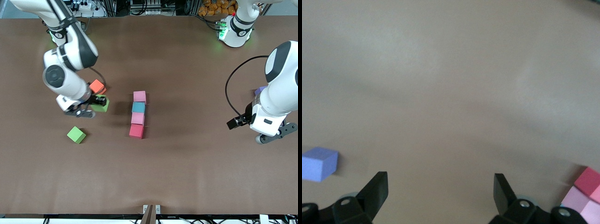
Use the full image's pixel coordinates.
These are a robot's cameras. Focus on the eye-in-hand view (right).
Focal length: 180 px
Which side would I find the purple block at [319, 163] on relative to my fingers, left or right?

Aligning the TCP with the purple block at [319, 163] requires a shift to the left.

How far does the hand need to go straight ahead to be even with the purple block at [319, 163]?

Projected onto the approach axis, the distance from the fingertips to the purple block at [319, 163] comes to 0.267 m.

